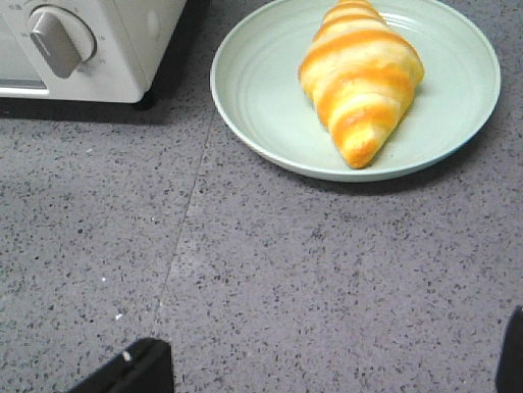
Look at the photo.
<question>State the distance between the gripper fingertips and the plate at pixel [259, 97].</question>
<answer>Approximately 28.9 cm</answer>
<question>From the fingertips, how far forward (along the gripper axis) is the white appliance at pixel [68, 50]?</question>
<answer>Approximately 21.2 cm</answer>
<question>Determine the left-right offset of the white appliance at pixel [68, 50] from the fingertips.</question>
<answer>Left 15.2 cm</answer>
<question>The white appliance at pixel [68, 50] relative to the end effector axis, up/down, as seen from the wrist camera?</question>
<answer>Up 6.7 cm</answer>
